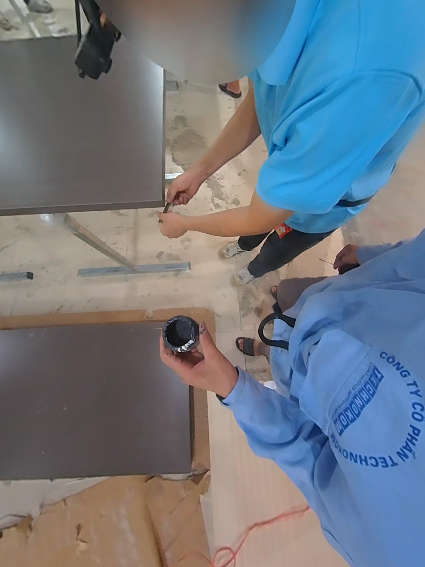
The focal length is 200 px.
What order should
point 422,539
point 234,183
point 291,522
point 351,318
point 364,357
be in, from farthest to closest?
point 234,183, point 291,522, point 351,318, point 364,357, point 422,539

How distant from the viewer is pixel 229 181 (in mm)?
1631

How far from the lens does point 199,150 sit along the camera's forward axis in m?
1.749

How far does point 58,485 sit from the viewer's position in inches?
47.69

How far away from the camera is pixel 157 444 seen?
1.174 m

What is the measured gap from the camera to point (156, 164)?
704mm

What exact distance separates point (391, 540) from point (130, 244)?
1.662 metres

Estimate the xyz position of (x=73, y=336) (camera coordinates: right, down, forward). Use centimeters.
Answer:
(-94.5, 35.6, 137.0)

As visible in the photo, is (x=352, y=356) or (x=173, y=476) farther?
(x=173, y=476)

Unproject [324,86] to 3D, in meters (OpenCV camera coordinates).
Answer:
(0.104, -0.182, 0.187)

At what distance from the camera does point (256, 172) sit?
5.360ft

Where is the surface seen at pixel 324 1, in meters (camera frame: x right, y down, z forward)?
(0.106, -0.267, 0.191)

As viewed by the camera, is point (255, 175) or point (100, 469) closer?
point (100, 469)

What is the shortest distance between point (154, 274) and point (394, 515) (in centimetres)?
144.6

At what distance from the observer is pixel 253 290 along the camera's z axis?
56.49 inches

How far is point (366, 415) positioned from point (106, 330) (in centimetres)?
149.5

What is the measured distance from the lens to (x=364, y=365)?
0.229 m

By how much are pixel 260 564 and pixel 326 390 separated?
49.56 inches

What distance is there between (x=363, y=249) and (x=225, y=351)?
38.28 inches

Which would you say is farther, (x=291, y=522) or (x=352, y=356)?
(x=291, y=522)

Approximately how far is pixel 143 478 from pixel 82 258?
1490 millimetres

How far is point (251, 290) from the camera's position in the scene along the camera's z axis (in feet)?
4.710

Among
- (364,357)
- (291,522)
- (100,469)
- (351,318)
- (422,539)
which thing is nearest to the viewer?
(422,539)
